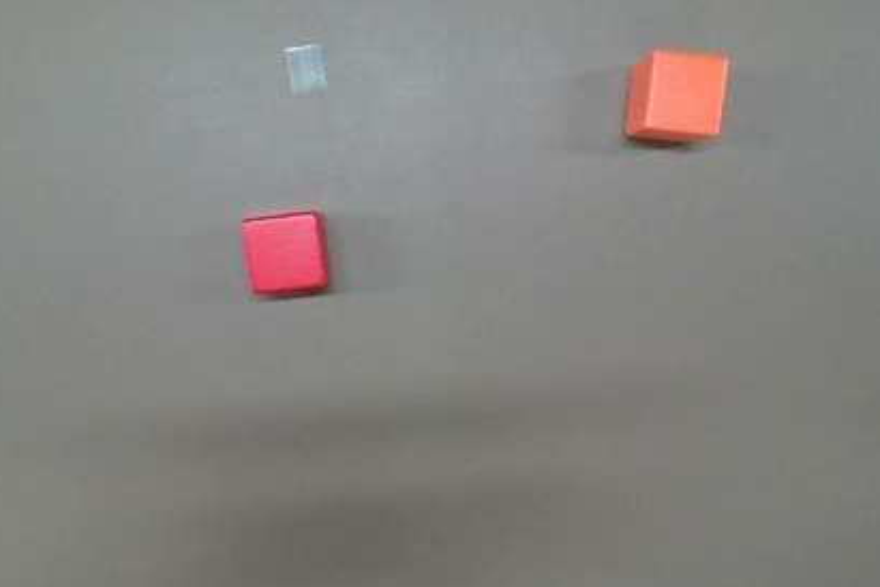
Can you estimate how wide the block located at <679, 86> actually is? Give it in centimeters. 5.9 cm
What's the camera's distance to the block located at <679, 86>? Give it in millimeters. 527 mm
